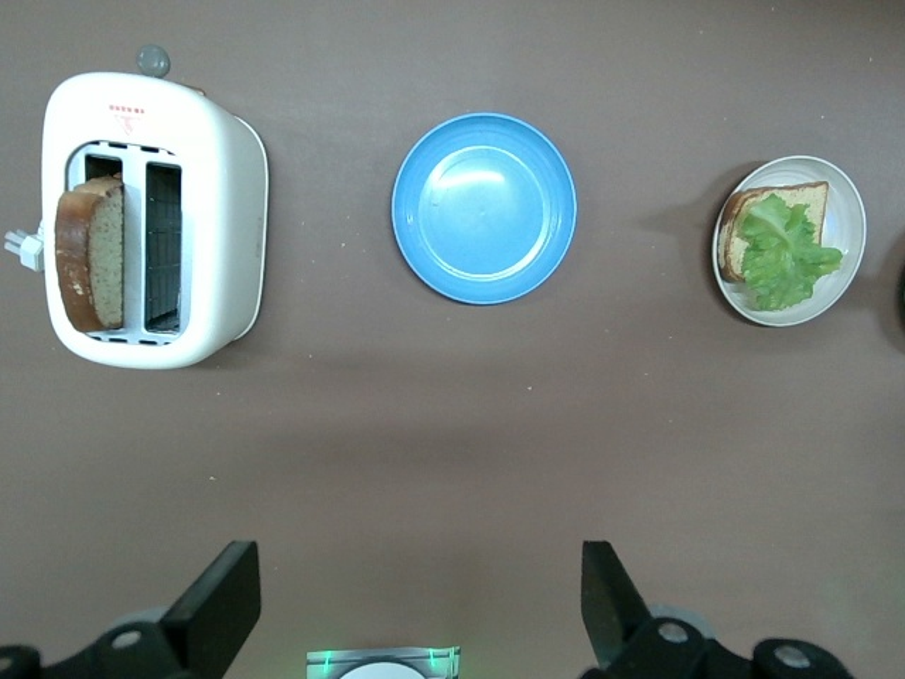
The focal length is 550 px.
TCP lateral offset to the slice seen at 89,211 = left 234 mm
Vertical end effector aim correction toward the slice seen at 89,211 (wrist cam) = up
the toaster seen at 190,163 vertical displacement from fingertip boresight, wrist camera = up 177 mm
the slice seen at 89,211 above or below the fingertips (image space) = above
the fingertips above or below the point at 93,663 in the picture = above
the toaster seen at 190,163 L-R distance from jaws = left 191 mm
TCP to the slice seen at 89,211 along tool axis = 208 mm
